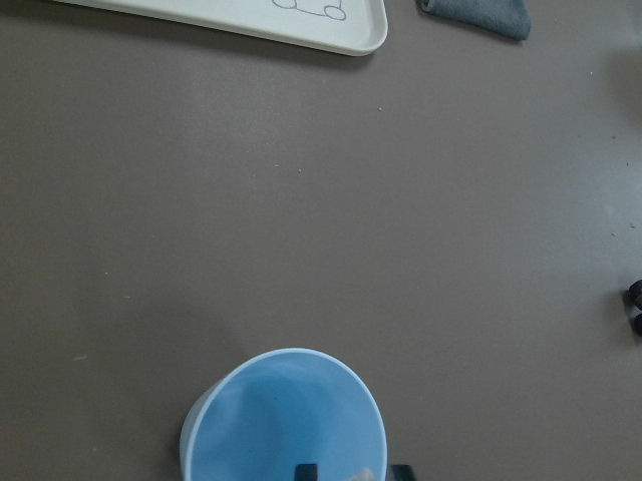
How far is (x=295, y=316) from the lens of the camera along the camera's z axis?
0.27 m

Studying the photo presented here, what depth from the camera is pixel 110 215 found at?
9.64 inches

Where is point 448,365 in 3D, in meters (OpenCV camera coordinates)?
(0.084, 0.080, 0.306)

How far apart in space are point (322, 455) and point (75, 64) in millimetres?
245

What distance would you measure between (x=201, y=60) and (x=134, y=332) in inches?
6.76

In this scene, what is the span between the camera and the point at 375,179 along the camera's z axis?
32.5cm

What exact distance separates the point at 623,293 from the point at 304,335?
11.90 inches

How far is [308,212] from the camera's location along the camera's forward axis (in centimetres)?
29.5

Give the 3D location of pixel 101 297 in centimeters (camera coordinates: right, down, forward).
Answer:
(-10.9, 2.7, 23.2)

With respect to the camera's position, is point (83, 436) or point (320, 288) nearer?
point (83, 436)

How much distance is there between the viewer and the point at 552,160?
0.41m

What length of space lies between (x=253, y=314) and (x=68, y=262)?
0.10 meters

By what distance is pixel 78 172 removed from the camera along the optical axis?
24.4cm

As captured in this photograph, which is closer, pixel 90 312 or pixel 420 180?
pixel 90 312

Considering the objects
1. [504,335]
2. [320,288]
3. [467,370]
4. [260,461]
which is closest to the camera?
[260,461]

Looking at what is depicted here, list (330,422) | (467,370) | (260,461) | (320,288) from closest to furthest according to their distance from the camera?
(330,422)
(260,461)
(320,288)
(467,370)

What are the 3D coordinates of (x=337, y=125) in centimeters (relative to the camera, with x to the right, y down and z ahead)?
(1.1, -8.2, 32.4)

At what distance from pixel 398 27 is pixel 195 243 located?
0.25 metres

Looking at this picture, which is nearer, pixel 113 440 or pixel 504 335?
pixel 113 440

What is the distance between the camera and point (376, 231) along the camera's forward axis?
0.31 metres

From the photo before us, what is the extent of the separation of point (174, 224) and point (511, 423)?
253 millimetres

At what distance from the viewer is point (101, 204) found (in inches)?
9.63

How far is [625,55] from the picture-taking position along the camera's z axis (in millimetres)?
524
